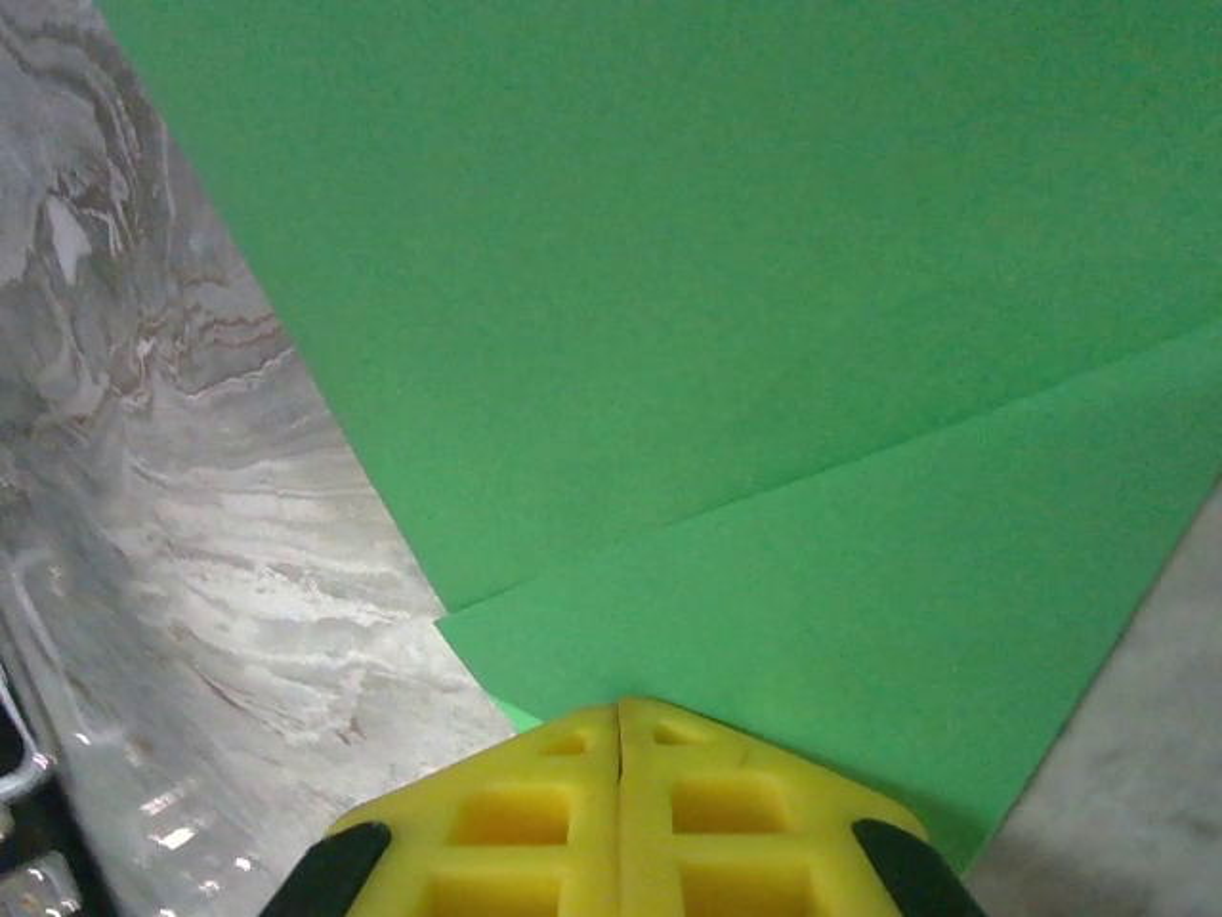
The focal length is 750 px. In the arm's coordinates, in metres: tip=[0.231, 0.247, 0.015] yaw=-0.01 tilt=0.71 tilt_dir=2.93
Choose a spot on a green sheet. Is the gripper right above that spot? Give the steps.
Green sheet: at (760, 348)
Spot straight below the gripper: (628, 736)
Error right in the image ~ 0.016 m
Error up in the image ~ 0.050 m
Image right, in the arm's axes = (cos(yaw), sin(yaw)) = (cos(-0.01), sin(-0.01)) = (1.000, -0.010)
Image up, in the arm's axes = (-sin(yaw), cos(yaw)) = (0.010, 1.000)
Move = error right * image right + error up * image up = 0.016 * (1.000, -0.010) + 0.050 * (0.010, 1.000) = (0.017, 0.050) m
New position = tip + move = (0.231, 0.247) + (0.017, 0.050) = (0.248, 0.297) m
Distance to move = sqrt(0.017**2 + 0.050**2) = 0.053 m
Lined up (within 0.02 m)? 0.053 >= 0.02, so no
